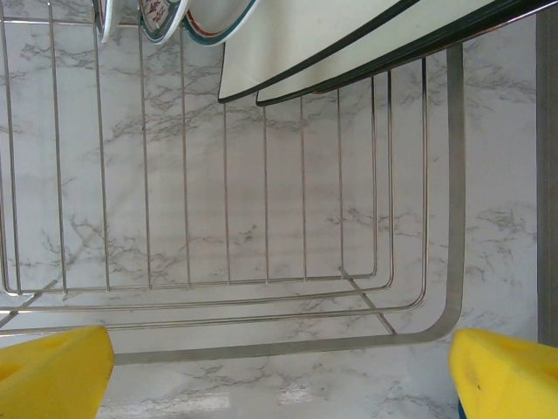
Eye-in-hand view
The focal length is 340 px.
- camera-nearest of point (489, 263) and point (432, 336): point (432, 336)
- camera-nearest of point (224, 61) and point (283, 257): point (224, 61)
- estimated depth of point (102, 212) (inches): 10.8
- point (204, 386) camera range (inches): 11.4
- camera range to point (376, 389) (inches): 12.2
